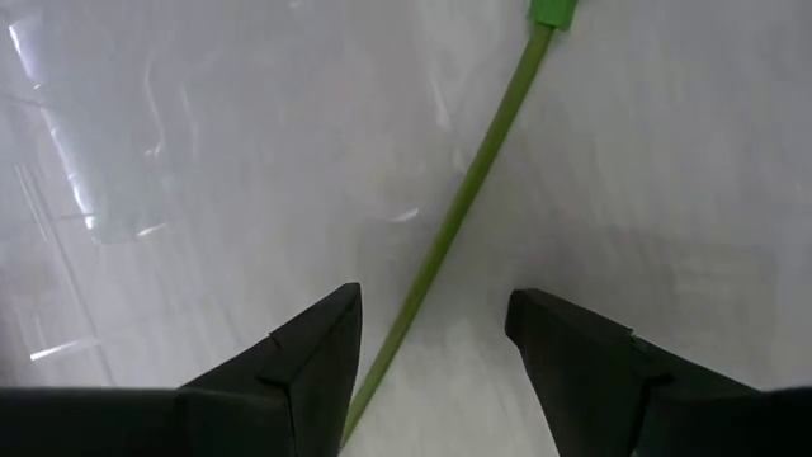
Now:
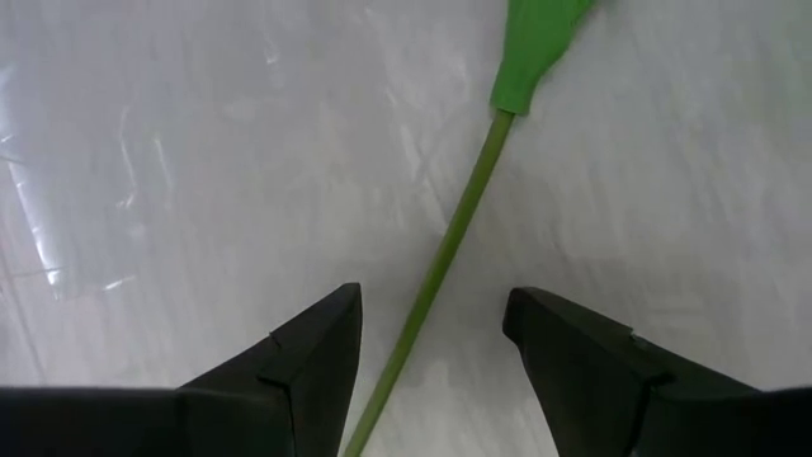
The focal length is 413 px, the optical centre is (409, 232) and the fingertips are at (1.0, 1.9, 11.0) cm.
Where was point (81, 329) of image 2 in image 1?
[119, 272]
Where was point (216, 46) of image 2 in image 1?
out of view
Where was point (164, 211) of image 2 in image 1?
[190, 160]
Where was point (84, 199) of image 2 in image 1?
[116, 148]
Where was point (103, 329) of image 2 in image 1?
[139, 273]
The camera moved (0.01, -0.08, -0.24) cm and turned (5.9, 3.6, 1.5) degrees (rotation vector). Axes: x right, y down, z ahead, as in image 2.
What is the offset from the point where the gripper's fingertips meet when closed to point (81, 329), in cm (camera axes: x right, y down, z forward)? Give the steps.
Same point in image 1: (119, 272)
Lens distortion: small
Without the rotation = (119, 272) rotated by (-5.9, -3.6, -1.5) degrees = (75, 327)
Parallax in x = 75 - 81 = -6 px, too small to triangulate
Depth by eye: about 10.9 cm
Right of the camera = (x - centre x) * depth / focal length = (81 - 409) * 10.9 / 413 = -8.7 cm
Down from the camera = (y - centre y) * depth / focal length = (329 - 232) * 10.9 / 413 = 2.6 cm
From the fingertips = (right, down, depth) - fingertips = (-8.7, 2.6, 10.9) - (1.0, 1.9, 11.0) = (-9.7, 0.7, -0.1) cm
Between the fingers? no
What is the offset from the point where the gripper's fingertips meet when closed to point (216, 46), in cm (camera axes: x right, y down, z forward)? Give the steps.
Same point in image 1: out of view, so can't triangulate
Depth by eye: about 9.7 cm
Right of the camera = (x - centre x) * depth / focal length = (216 - 409) * 9.7 / 413 = -4.5 cm
Down from the camera = (y - centre y) * depth / focal length = (46 - 232) * 9.7 / 413 = -4.4 cm
From the fingertips = (right, down, depth) - fingertips = (-4.5, -4.4, 9.7) - (1.0, 1.9, 11.0) = (-5.5, -6.3, -1.3) cm
Between the fingers? no
